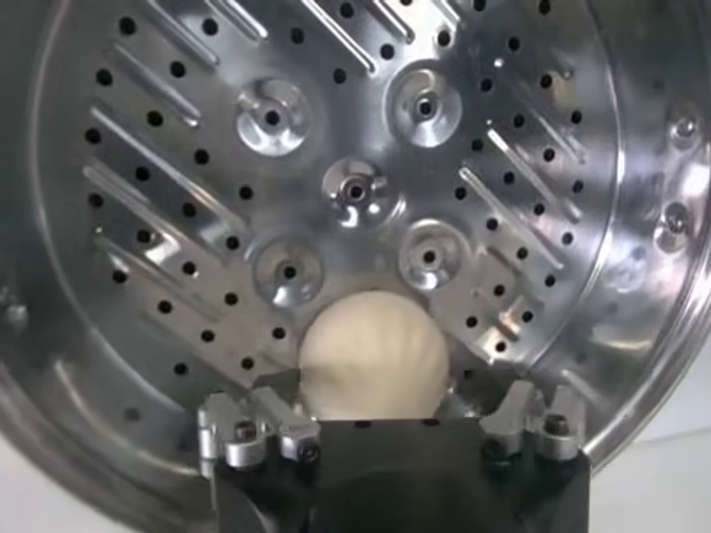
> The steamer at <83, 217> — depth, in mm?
218
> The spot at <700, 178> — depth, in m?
0.197
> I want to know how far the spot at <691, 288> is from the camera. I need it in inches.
7.7
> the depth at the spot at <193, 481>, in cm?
22.7
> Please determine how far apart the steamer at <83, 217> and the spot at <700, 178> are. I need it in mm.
270
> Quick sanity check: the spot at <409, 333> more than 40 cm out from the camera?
No.
